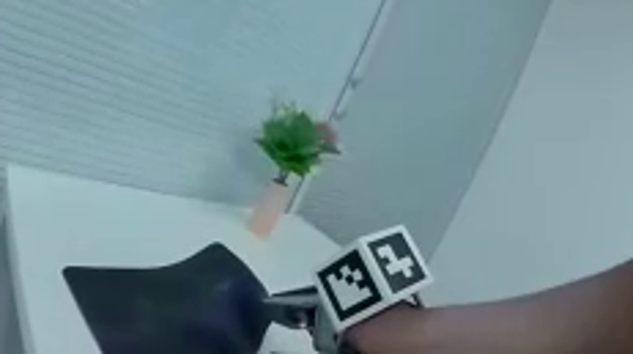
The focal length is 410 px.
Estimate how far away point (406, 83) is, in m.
1.346
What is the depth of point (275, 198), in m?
0.924
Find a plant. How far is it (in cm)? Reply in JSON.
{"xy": [291, 135], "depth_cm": 87.7}
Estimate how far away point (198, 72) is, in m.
0.908
